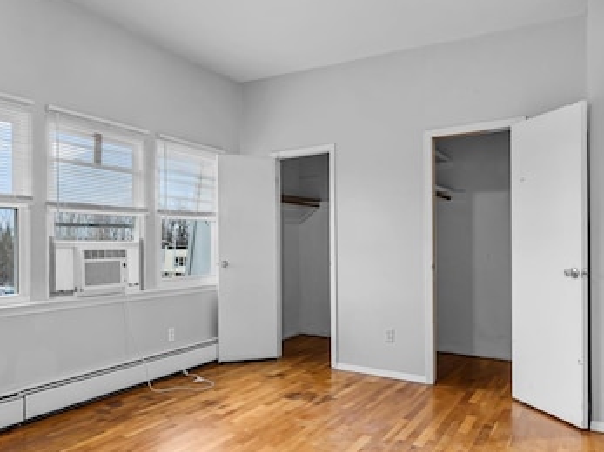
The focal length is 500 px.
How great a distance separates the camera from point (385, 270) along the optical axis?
183 inches

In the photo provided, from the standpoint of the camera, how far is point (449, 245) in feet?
19.0

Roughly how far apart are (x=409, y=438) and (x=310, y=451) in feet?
2.16

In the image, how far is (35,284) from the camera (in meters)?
3.21

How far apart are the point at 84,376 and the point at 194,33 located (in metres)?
2.85

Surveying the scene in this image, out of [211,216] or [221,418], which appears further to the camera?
[211,216]

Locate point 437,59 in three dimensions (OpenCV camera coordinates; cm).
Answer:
(113, -141, 455)

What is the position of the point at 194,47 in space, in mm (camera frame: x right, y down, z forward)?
(-977, -1573, 4441)

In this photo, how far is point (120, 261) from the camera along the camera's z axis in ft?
12.6

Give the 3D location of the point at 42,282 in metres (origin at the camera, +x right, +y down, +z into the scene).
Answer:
(-1.79, 0.39, 3.25)

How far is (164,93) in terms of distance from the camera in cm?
442

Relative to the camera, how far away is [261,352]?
503 cm

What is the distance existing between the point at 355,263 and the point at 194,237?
5.19 ft

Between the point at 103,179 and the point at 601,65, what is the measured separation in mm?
3584

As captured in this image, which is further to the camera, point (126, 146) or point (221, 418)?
point (126, 146)

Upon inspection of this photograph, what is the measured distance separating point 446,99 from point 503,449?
2.79 meters

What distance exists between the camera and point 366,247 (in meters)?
4.75

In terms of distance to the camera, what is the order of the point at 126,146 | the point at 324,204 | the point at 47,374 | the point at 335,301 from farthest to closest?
the point at 324,204
the point at 335,301
the point at 126,146
the point at 47,374

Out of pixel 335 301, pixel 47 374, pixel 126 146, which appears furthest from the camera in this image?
pixel 335 301

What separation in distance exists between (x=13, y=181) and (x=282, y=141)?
2.74 meters

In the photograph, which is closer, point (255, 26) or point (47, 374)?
point (47, 374)

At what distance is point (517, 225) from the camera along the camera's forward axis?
159 inches

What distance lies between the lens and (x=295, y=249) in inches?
263
